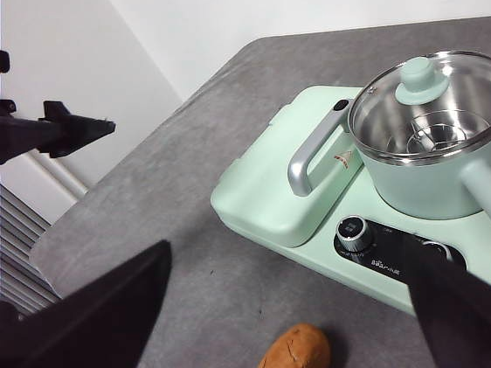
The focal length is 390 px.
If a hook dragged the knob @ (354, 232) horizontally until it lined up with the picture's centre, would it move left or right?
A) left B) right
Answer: A)
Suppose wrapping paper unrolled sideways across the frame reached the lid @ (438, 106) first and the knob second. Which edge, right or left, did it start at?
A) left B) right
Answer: B)
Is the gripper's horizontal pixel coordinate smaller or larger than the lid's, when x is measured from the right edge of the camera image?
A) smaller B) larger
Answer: B)
